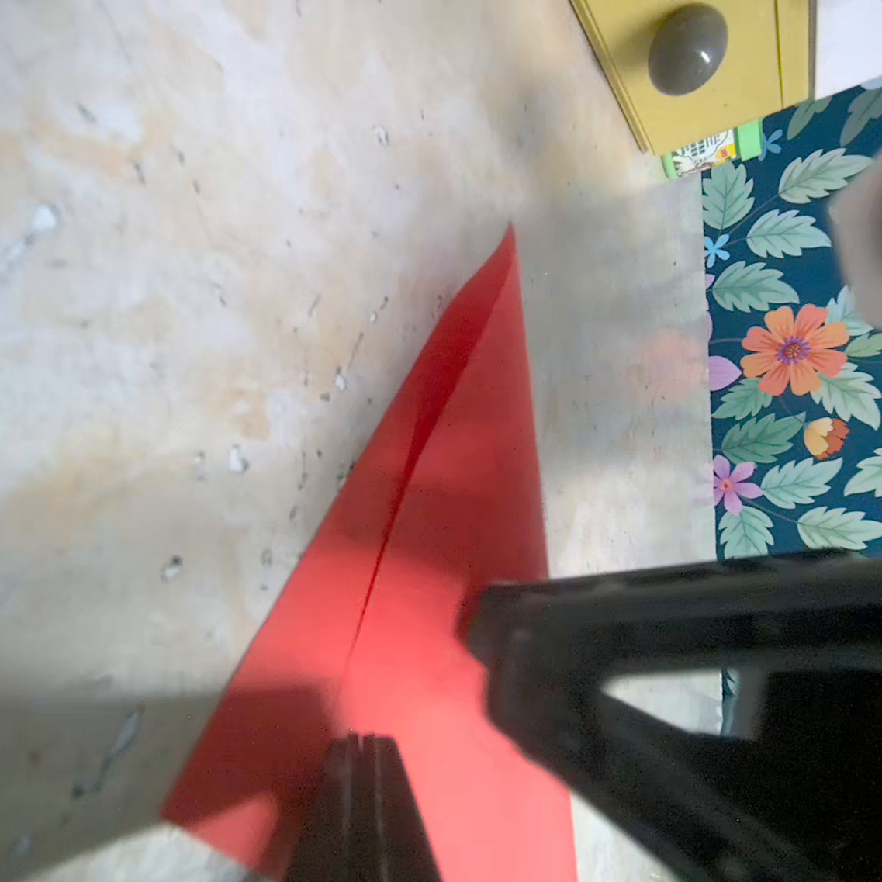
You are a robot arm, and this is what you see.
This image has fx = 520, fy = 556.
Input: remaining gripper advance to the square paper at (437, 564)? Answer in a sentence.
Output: The square paper at (437, 564) is 3.4 centimeters ahead.
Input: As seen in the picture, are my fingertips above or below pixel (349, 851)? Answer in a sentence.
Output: In the picture, the fingertips are above pixel (349, 851).
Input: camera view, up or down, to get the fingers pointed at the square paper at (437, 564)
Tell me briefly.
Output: Up, in the image.
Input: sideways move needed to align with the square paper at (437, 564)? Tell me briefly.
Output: Close to 1.5 centimeters right.
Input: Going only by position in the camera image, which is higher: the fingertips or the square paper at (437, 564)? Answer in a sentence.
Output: In the camera image, the square paper at (437, 564) appears higher than the fingertips.
